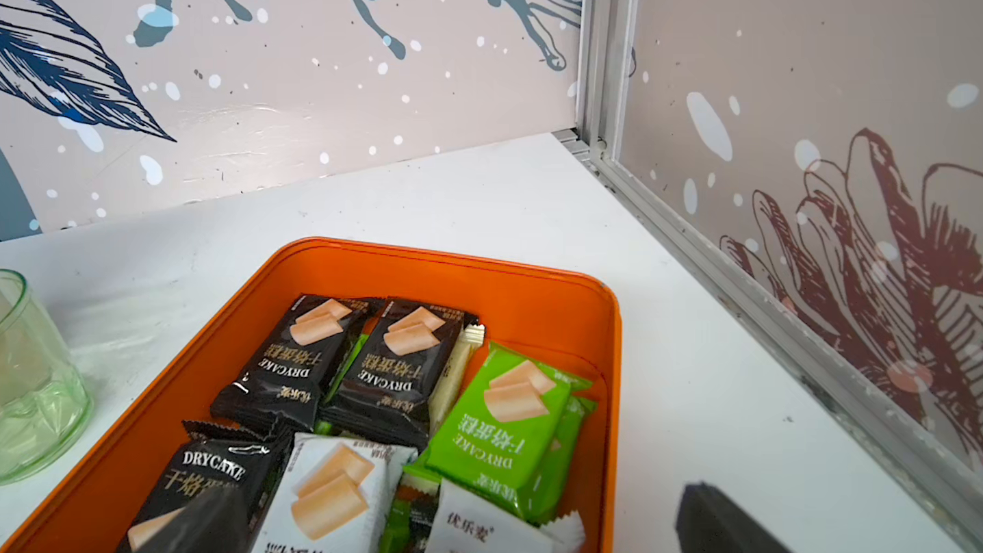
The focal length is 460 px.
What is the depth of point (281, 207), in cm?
41.3
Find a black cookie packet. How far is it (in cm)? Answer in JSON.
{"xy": [228, 456], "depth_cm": 19.4}
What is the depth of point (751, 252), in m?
0.358
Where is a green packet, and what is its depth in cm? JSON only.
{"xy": [492, 442], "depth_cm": 18.8}
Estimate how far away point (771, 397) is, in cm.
23.5
